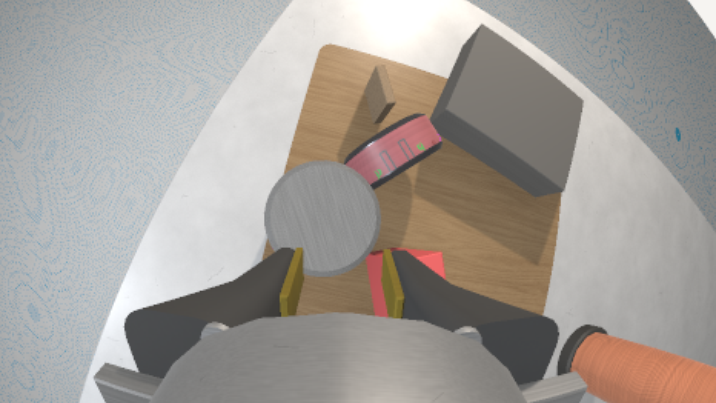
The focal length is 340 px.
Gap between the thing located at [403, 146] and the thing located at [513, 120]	0.8 inches
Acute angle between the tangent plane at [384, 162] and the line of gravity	57 degrees
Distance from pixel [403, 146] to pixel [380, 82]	2.9 inches
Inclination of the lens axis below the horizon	78 degrees
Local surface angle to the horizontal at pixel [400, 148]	11 degrees
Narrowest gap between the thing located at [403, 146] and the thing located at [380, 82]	0.7 inches
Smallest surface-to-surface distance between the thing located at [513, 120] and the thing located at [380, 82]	1.9 inches
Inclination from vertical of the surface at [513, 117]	90 degrees
